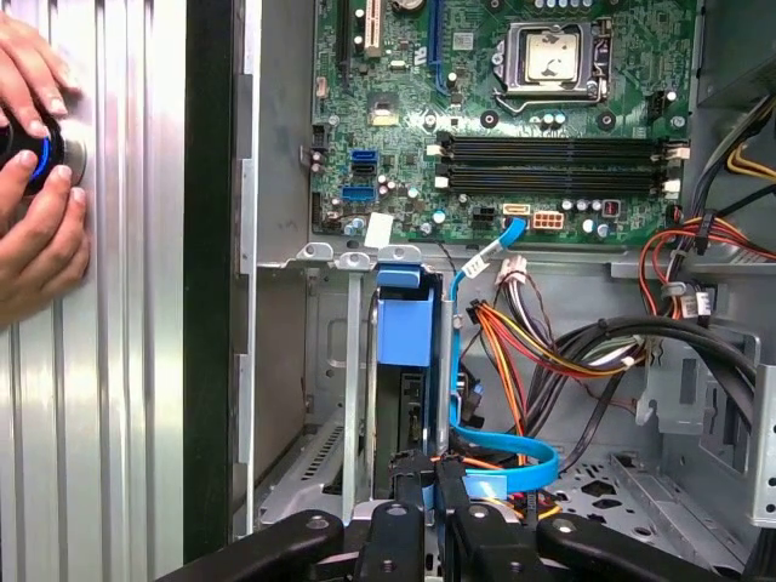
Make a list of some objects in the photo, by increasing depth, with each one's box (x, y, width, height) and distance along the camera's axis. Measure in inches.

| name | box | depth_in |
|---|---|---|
| blue plastic drive bracket | [376, 263, 45, 26] | 7.5 |
| blue plastic drive bracket | [377, 289, 56, 78] | 7.7 |
| black cable bundle | [527, 316, 228, 154] | 9.0 |
| black cable bundle | [667, 96, 108, 185] | 11.4 |
| computer processor | [492, 18, 120, 85] | 12.4 |
| black memory slot | [438, 166, 220, 32] | 12.4 |
| black memory slot | [436, 132, 226, 34] | 12.7 |
| green computer motherboard | [310, 0, 387, 246] | 12.9 |

